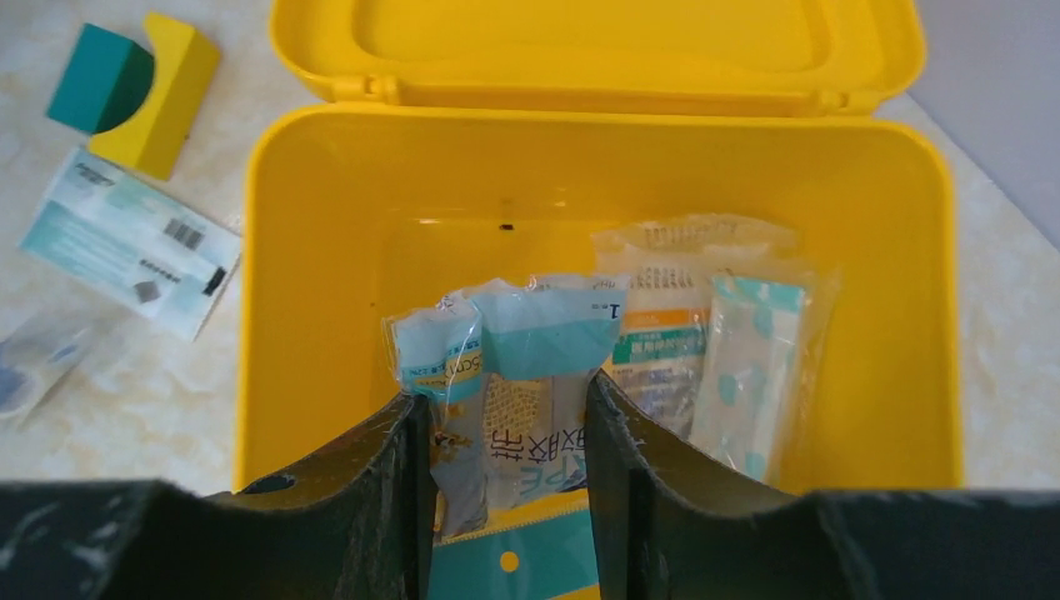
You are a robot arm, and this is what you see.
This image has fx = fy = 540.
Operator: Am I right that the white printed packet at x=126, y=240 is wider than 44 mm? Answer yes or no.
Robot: Yes
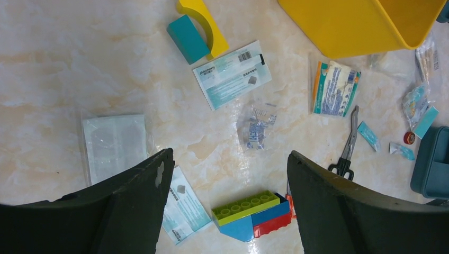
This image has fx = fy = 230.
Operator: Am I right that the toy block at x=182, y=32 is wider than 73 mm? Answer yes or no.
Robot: No
